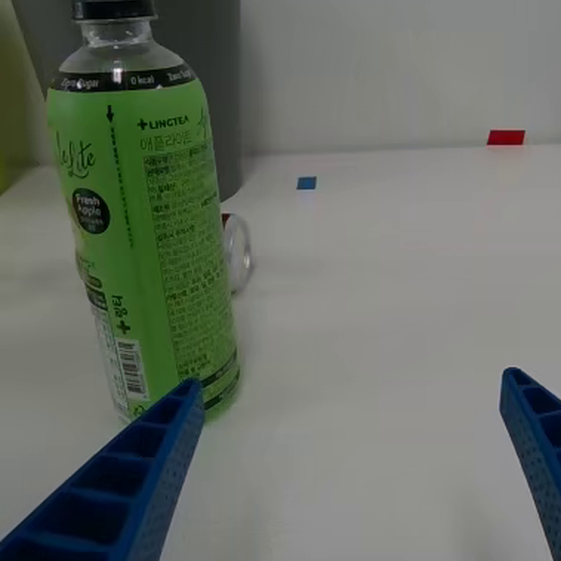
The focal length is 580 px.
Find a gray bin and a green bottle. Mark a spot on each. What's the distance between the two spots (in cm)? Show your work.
Gray bin: at (193, 42), depth: about 47.0 cm
Green bottle: at (142, 236), depth: about 23.1 cm
Offset across the image: about 15.9 cm
Depth offset = 47.0 - 23.1 = 23.9 cm
Distance = sqrt(offset across the image^2 + depth offset^2) = sqrt(15.9^2 + 23.9^2) = 28.7 cm
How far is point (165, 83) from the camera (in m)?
0.219
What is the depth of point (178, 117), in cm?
22.3
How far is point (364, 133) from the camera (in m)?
0.690
